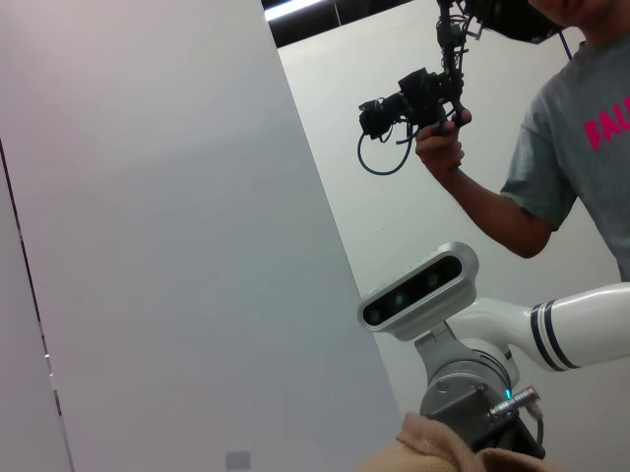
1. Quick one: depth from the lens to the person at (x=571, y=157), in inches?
~37.4 inches
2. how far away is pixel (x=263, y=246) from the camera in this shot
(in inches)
~31.0 inches
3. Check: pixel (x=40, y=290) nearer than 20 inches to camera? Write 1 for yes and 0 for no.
0
